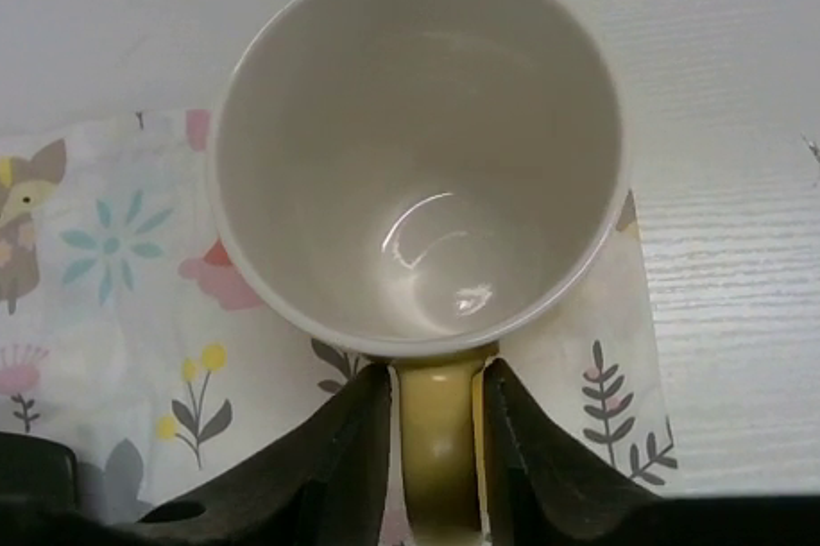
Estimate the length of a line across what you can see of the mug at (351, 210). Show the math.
True size ≈ 7.1 cm
Edge pixels: (208, 150), (557, 298)
Apparent size = √((557 − 208)² + (298 − 150)²) = 379 px
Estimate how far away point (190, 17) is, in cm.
25.3
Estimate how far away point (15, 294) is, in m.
0.24
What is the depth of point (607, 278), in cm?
22.5
